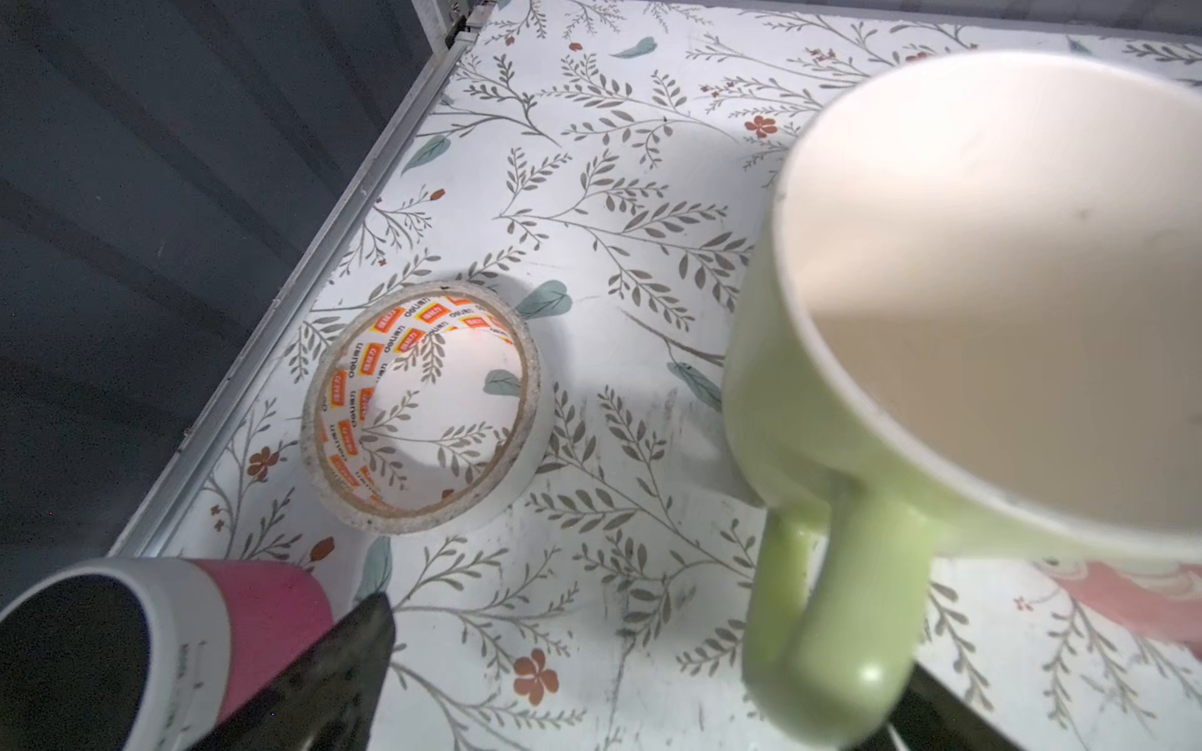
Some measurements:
to bring the pink-and-white cylinder to the tape roll, closer to camera or farther from camera?
farther

The tape roll narrower than 20 centimeters? Yes or no?
Yes

Assuming the tape roll stays put, should the pink-and-white cylinder be carried down or up in the picture to reach it?
up

Moving the pink-and-white cylinder horizontally to reach the tape roll: right or left?
right

